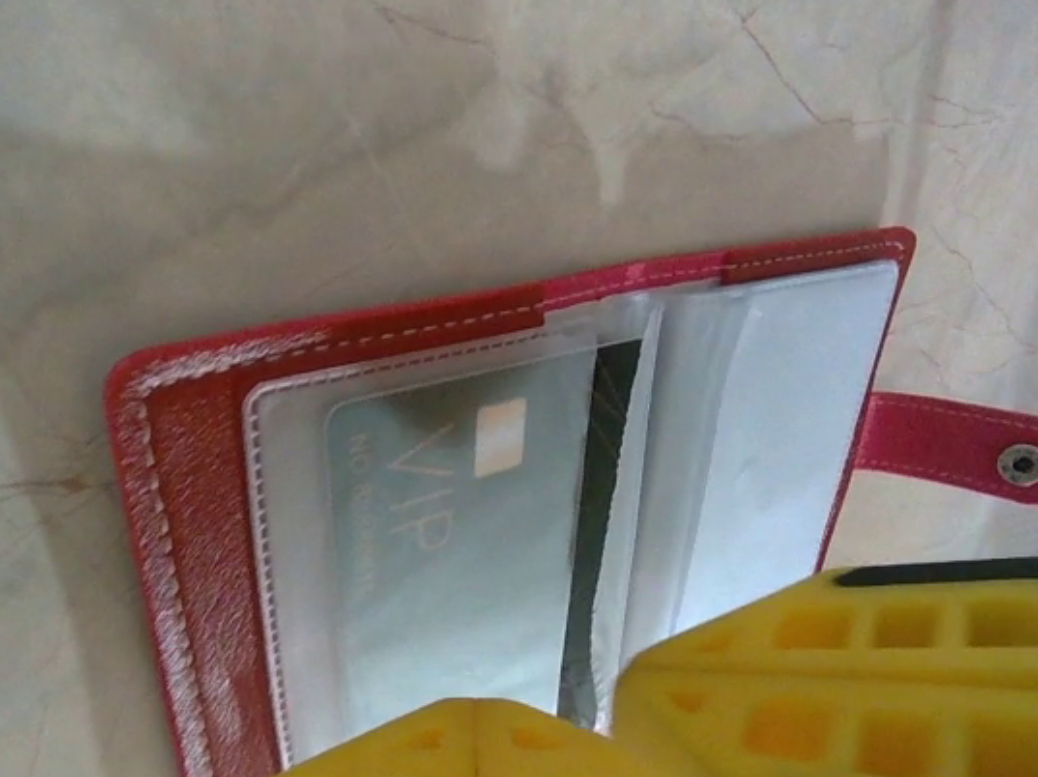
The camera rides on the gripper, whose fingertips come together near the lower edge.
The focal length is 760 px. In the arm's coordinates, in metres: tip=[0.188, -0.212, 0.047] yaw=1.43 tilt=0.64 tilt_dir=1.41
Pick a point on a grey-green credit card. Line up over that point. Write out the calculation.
Grey-green credit card: at (443, 547)
Spot straight below the gripper: (372, 632)
Error right in the image: about 0.013 m
Error up in the image: about 0.010 m
Image right, in the arm's axes = (cos(yaw), sin(yaw)) = (cos(1.43), sin(1.43)) = (0.140, 0.990)
Image up, in the arm's axes = (-sin(yaw), cos(yaw)) = (-0.990, 0.140)
Move = error right * image right + error up * image up = 0.013 * (0.140, 0.990) + 0.010 * (-0.990, 0.140) = (-0.008, 0.014) m
Goal = tip + move = (0.188, -0.212) + (-0.008, 0.014) = (0.180, -0.198) m
Distance to move = sqrt((-0.008)^2 + 0.014^2) = 0.016 m
Lined up before moving (within 0.02 m)? 0.016 < 0.02, so yes
